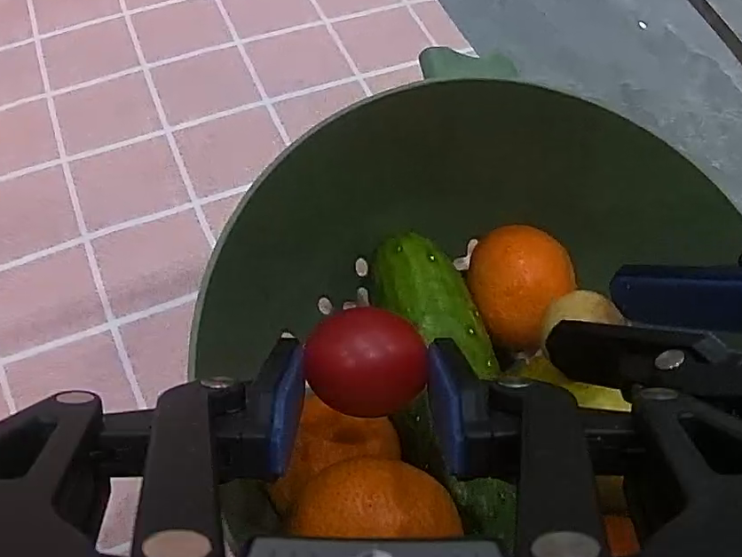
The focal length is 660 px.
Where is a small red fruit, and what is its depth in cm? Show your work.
Location: (367, 360)
Edges: (365, 307), (365, 417)
Span in the image = 417 − 307 = 110 px
True span ≈ 2.6 cm
Distance from the camera = focal length × true span / span in the image = 660 × 2.6 / 110 = 15.6 cm
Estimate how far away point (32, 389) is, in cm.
21.0
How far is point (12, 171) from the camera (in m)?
0.251
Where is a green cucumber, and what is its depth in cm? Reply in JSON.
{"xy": [416, 280], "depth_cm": 21.7}
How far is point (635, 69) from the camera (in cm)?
99.1
